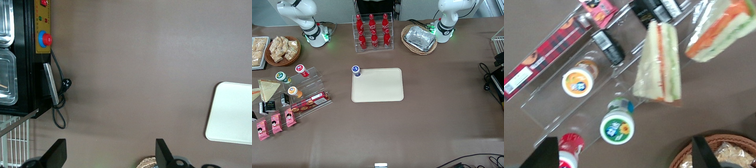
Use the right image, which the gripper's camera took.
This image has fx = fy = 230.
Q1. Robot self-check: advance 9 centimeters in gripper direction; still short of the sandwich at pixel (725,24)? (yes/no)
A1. Yes

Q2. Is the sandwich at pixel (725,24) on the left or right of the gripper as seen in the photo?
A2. Right

